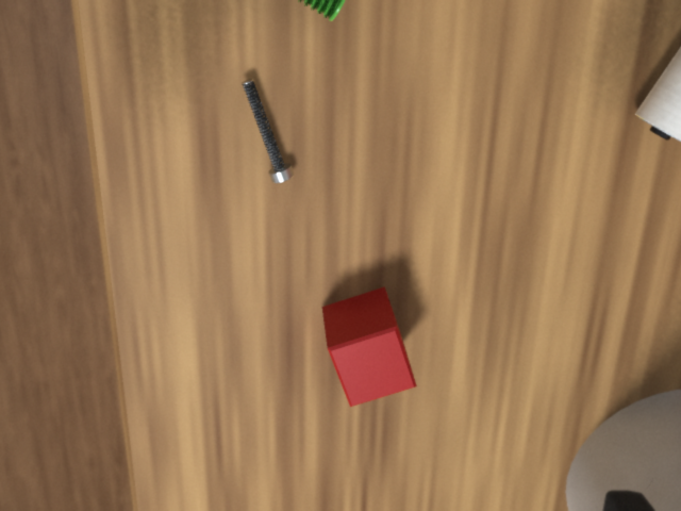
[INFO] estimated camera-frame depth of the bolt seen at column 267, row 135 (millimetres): 177
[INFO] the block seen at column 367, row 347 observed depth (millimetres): 182
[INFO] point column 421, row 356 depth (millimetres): 211
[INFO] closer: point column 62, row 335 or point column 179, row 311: point column 179, row 311
